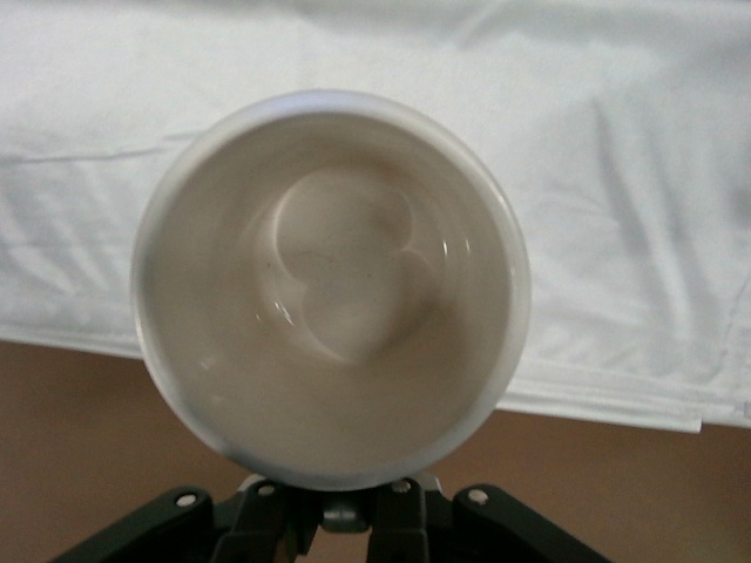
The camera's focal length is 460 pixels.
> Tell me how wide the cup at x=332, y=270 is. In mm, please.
About 101 mm.
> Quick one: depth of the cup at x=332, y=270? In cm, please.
About 17.1 cm.
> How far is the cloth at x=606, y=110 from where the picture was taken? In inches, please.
About 13.0 in.
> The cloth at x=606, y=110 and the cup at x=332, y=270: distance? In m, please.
About 0.271 m.
